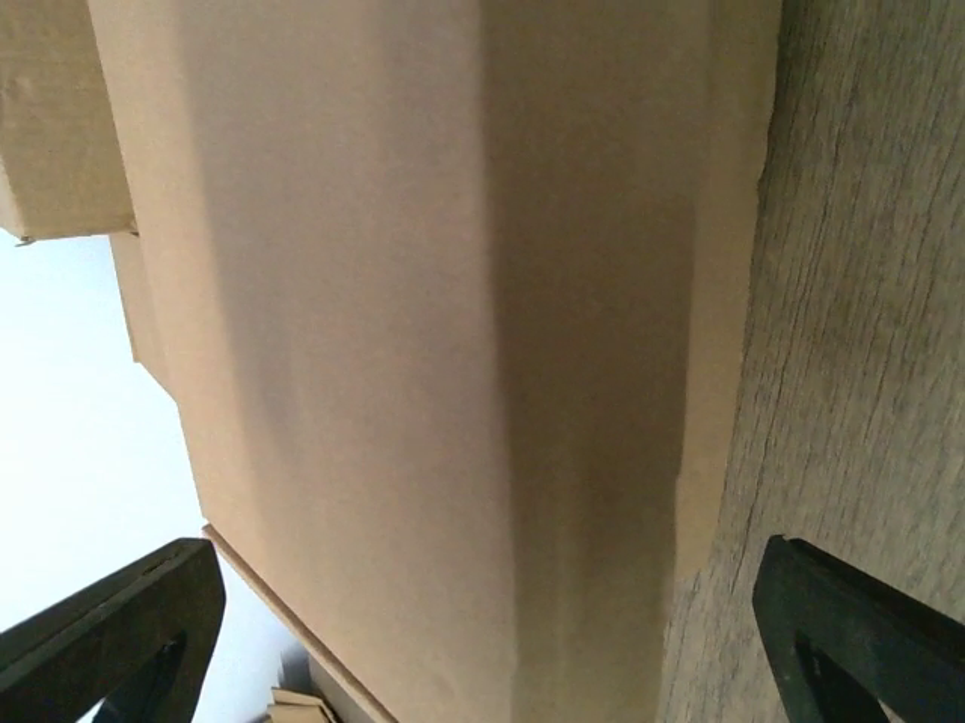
the shallow brown cardboard box @ x=62, y=169 horizontal side vs hand: left
Cam-frame end effector up/down to face the shallow brown cardboard box @ x=62, y=169: up
fingertip plane to the shallow brown cardboard box @ x=62, y=169: 4.6 in
